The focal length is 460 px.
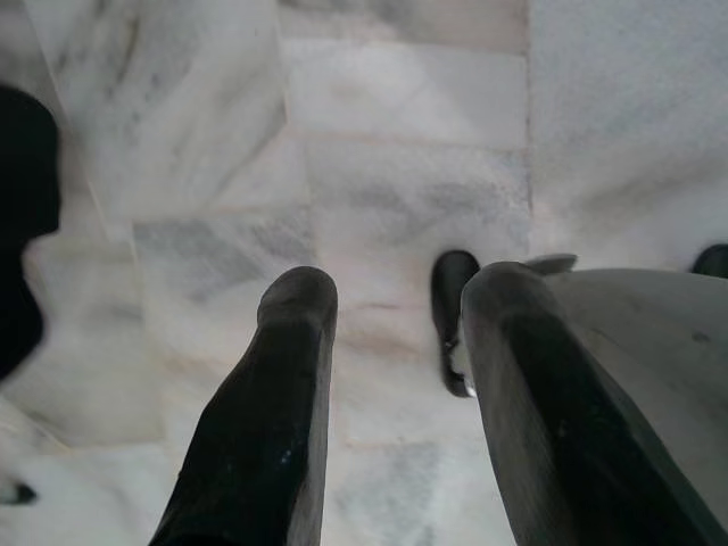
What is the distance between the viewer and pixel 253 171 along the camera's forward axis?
0.596 meters

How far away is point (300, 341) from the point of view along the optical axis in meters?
0.069

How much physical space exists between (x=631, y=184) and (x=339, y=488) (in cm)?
55.7

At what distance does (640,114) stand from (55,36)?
749 millimetres

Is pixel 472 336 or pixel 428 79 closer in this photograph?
pixel 472 336

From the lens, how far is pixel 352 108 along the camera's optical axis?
0.571 m

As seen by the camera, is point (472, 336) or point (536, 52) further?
point (536, 52)

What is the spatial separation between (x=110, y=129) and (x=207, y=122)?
137 mm

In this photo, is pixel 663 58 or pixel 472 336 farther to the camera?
pixel 663 58

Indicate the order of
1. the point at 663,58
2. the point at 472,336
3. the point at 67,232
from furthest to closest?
the point at 67,232 → the point at 663,58 → the point at 472,336

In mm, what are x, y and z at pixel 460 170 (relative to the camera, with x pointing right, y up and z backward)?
(117, 131, -571)

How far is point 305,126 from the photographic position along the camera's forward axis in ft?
1.903

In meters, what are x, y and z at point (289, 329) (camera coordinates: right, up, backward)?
(-0.012, -0.008, -0.071)

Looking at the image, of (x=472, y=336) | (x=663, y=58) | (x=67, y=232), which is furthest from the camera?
(x=67, y=232)

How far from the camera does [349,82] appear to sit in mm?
566

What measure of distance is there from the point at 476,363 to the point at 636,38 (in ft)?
1.978

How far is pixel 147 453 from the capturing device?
685 mm

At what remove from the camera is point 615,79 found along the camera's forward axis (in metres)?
0.537

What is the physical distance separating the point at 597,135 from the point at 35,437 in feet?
2.998

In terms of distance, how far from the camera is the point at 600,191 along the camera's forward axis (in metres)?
0.560

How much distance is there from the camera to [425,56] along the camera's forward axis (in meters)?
0.552

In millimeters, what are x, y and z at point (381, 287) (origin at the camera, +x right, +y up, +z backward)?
(21, -16, -604)

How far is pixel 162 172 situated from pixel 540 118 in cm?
48.9
